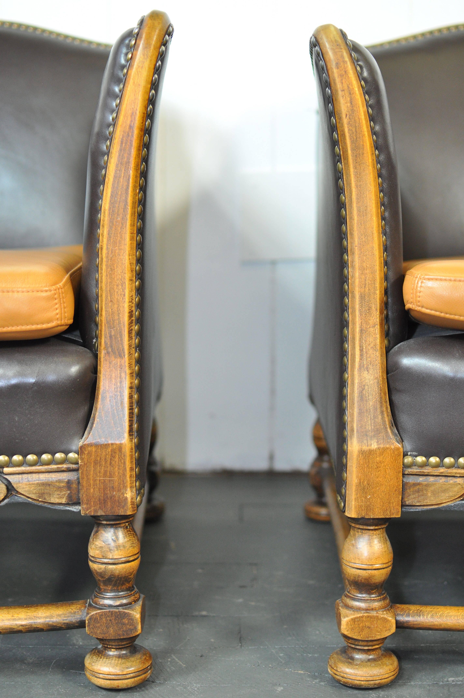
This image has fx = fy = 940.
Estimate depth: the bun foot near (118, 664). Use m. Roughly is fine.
roughly 0.97 m
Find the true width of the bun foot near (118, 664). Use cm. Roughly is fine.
roughly 7 cm
